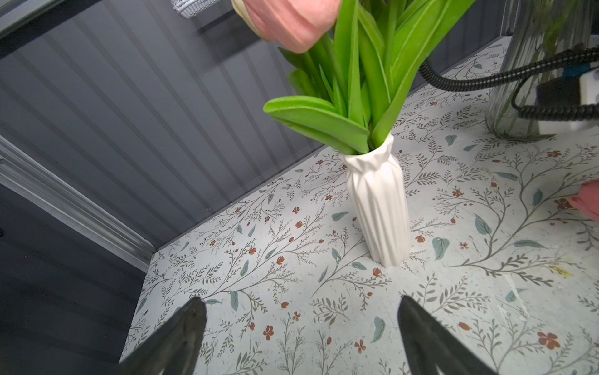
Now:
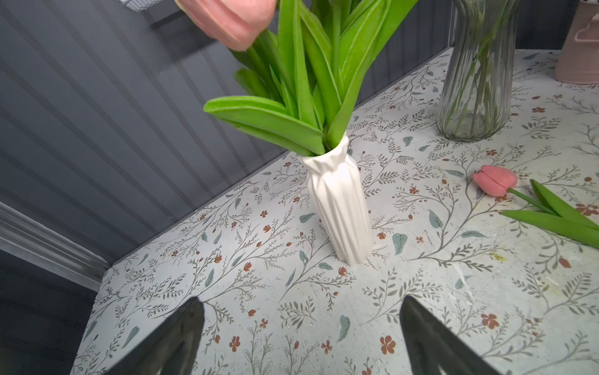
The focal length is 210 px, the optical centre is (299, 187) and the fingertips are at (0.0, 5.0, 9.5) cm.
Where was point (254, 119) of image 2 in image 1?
[307, 118]
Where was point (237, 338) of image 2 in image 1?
[271, 328]
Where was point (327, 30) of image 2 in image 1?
[381, 27]
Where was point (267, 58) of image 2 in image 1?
[319, 59]
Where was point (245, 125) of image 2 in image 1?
[297, 124]
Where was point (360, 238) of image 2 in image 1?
[398, 240]
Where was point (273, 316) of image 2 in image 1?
[305, 310]
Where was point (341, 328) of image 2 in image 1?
[375, 329]
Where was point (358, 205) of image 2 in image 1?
[399, 205]
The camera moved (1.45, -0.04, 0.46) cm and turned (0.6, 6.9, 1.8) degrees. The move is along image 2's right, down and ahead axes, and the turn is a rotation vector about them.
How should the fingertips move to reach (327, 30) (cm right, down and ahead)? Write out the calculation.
Match in image 1: (381, 27)
Lens distortion: small
With the camera's turn undone = (381, 27) rotated by (-0.6, -6.9, -1.8) degrees = (348, 34)
Disparity in x = 348 - 327 = 21 px
Pixels from centre = 348 - 299 = 49 px
Depth = (focal length · move right - pixels from centre · move ahead) / disparity = (210 · 1.45 - 49 · 0.46) / 21 = (304.5 - 22.54) / 21 = 281.96 / 21 = 13.4 cm
Right of the camera ≈ 1.8 cm
Down from the camera ≈ -9.4 cm
Offset = (right, down, depth) - fingertips = (1.8, -9.4, 13.4) - (0.0, 5.0, 9.5) = (1.8, -14.4, 3.9) cm
Between the fingers? no
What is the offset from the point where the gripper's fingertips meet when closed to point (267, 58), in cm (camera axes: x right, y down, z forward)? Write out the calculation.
Match in image 1: (319, 59)
Lens distortion: small
With the camera's turn undone = (319, 59) rotated by (-0.6, -6.9, -1.8) degrees = (290, 62)
Disparity in x = 290 - 267 = 23 px
Pixels from centre = 290 - 299 = -9 px
Depth = (focal length · move right - pixels from centre · move ahead) / disparity = (210 · 1.45 - (-9) · 0.46) / 23 = (304.5 - (-4.14)) / 23 = 308.64 / 23 = 13.4 cm
Right of the camera ≈ -2.0 cm
Down from the camera ≈ -7.6 cm
Offset = (right, down, depth) - fingertips = (-2.0, -7.6, 13.4) - (0.0, 5.0, 9.5) = (-2.0, -12.6, 3.9) cm
Between the fingers? no
